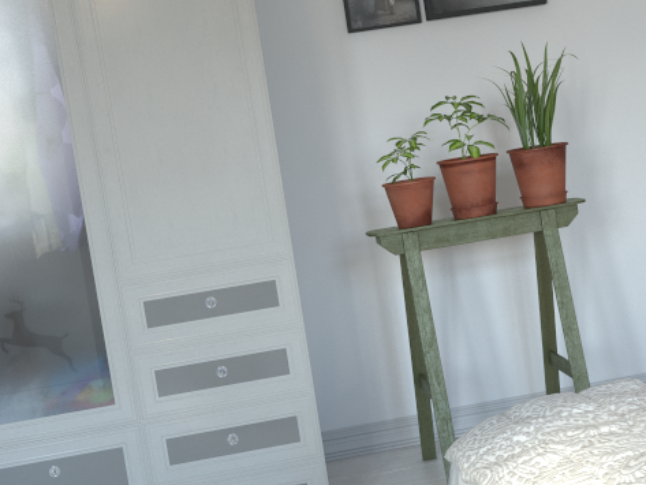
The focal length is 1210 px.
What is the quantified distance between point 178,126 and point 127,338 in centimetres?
59

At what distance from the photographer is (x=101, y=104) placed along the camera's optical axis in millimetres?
3223

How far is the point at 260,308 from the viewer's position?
332 centimetres

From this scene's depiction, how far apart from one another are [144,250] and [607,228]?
5.63ft

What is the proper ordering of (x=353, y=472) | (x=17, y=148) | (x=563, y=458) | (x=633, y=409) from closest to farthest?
(x=563, y=458) → (x=633, y=409) → (x=353, y=472) → (x=17, y=148)

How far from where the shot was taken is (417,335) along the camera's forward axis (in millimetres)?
3771

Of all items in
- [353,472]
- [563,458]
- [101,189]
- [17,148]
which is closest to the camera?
[563,458]

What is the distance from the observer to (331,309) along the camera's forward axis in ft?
13.4

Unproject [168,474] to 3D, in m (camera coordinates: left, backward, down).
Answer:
(0.42, -3.33, 0.63)

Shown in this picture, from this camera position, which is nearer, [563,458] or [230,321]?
[563,458]

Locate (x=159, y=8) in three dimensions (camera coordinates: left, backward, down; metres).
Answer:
(0.44, -3.22, -0.62)

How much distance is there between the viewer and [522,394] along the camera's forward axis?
4.18 m

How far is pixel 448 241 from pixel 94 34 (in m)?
1.19

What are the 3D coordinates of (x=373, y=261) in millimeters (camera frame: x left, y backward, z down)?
(-171, -4090, 64)

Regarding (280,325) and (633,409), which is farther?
(280,325)

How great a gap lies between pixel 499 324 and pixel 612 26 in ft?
3.59

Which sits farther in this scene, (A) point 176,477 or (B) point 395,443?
(B) point 395,443

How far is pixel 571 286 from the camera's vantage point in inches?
164

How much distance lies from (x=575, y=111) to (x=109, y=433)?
1.92 meters

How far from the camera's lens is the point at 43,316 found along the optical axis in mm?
5709

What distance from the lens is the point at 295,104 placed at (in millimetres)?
4020

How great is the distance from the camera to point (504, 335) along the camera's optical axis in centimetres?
416

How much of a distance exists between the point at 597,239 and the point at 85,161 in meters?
1.85
